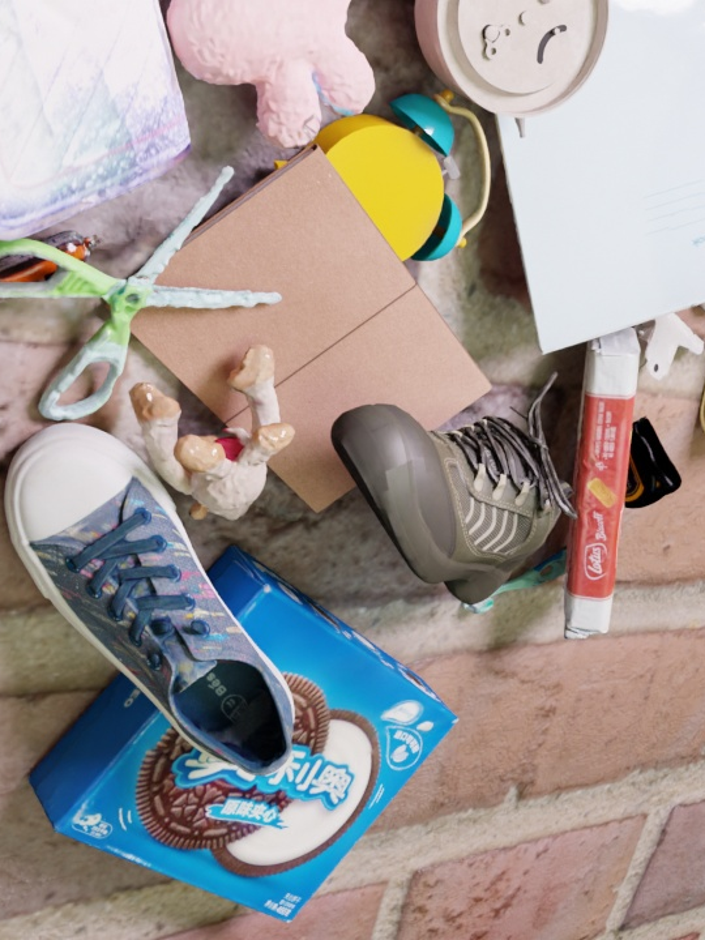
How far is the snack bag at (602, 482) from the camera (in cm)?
88.0
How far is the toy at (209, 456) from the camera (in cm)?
68.8
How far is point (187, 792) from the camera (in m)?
0.789
